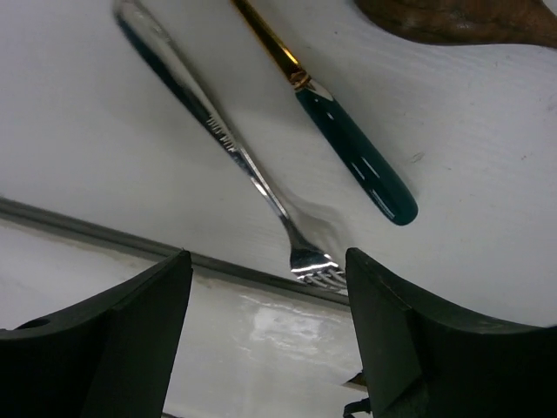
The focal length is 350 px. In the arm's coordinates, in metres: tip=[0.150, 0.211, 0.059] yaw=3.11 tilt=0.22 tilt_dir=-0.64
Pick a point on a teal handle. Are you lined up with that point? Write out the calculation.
Teal handle: at (378, 178)
Spot straight below the gripper: (283, 196)
Error right in the picture ≈ 0.043 m
Error up in the picture ≈ 0.024 m
Picture right, in the arm's axes = (cos(yaw), sin(yaw)) = (cos(3.11), sin(3.11)) = (-1.000, 0.032)
Picture up, in the arm's axes = (-sin(yaw), cos(yaw)) = (-0.032, -1.000)
Move = error right × picture right + error up × picture up = 0.043 × (-1.000, 0.032) + 0.024 × (-0.032, -1.000) = (-0.044, -0.023) m
Goal = tip + move = (0.150, 0.211) + (-0.044, -0.023) = (0.106, 0.188) m
Distance to move = √((-0.044)² + (-0.023)²) = 0.050 m
Lined up (within 0.02 m)? 0.050 ≥ 0.02, so no
